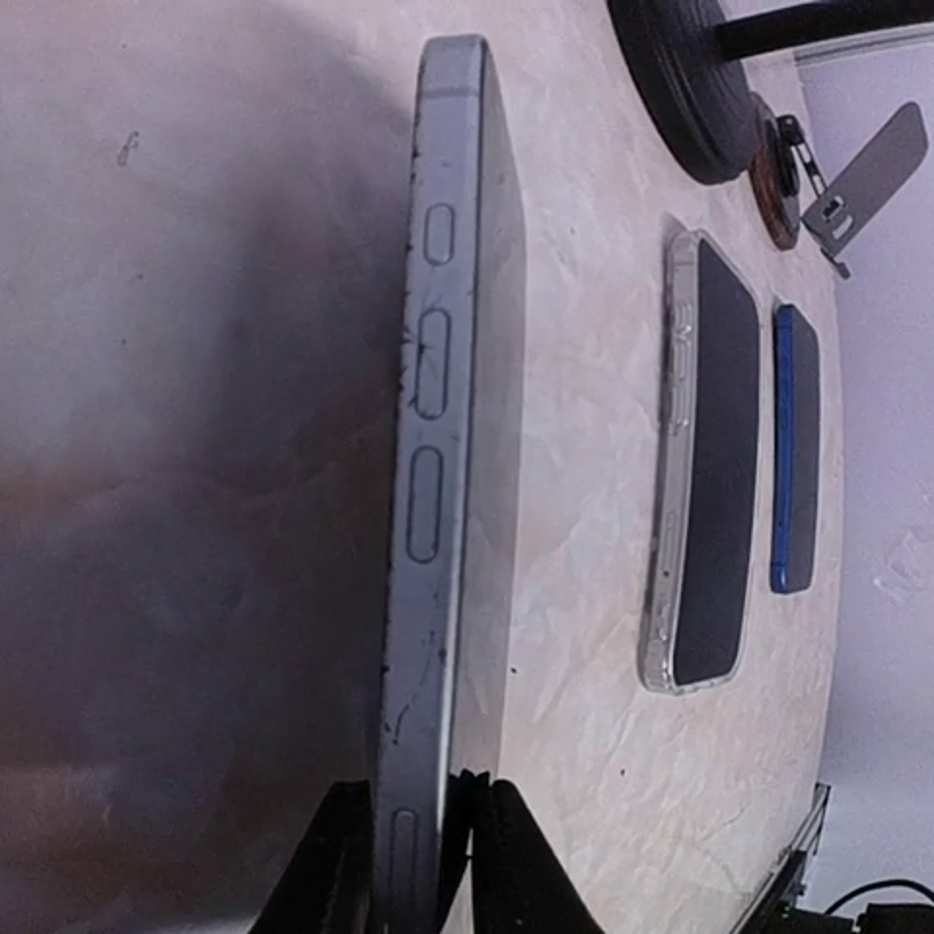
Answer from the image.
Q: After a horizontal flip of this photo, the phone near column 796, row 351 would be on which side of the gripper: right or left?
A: Left
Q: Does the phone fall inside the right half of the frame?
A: Yes
